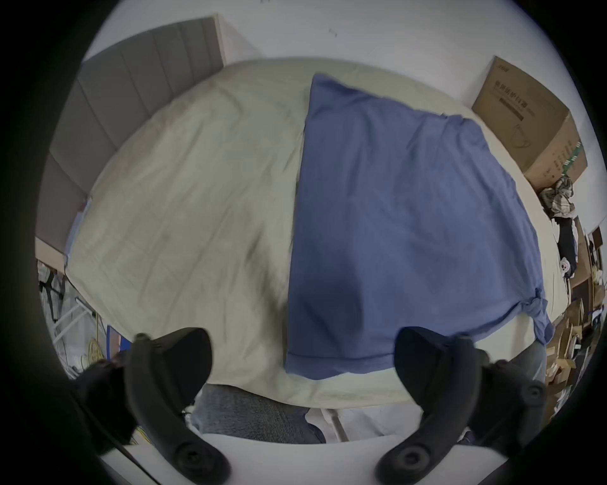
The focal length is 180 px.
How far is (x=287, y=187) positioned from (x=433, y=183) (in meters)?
0.214

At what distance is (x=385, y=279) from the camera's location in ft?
0.528

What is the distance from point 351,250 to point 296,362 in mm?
114

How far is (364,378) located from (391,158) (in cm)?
28.3

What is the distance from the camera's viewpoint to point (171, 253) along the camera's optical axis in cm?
16.3

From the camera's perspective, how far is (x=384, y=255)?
16.9 centimetres

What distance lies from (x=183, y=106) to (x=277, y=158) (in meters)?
0.426

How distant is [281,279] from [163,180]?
0.237m

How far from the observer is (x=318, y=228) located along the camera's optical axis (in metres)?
0.178

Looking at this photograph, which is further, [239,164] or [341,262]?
[239,164]

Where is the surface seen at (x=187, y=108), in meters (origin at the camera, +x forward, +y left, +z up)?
(0.321, 0.311, 0.360)

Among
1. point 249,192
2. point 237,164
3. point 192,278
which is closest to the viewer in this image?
point 192,278

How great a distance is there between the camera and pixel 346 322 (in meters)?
0.144

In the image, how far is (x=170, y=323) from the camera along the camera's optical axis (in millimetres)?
134

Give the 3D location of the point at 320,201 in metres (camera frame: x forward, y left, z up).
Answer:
(0.191, -0.018, 0.045)

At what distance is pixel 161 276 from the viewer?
0.152 m

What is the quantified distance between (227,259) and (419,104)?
0.630 meters

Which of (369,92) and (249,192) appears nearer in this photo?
(249,192)

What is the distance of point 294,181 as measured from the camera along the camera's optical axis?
20.2 centimetres

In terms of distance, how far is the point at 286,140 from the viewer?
9.27 inches

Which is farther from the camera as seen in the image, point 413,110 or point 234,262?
point 413,110

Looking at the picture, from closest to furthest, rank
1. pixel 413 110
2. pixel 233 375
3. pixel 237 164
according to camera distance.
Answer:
pixel 233 375, pixel 237 164, pixel 413 110

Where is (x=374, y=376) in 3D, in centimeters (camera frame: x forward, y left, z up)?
(13.1, -6.7, -12.6)
